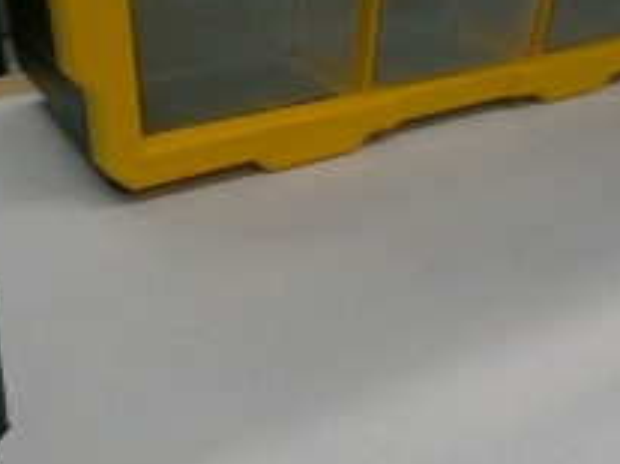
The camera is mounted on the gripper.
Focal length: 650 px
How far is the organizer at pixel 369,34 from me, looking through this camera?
It's 12.3 inches away.

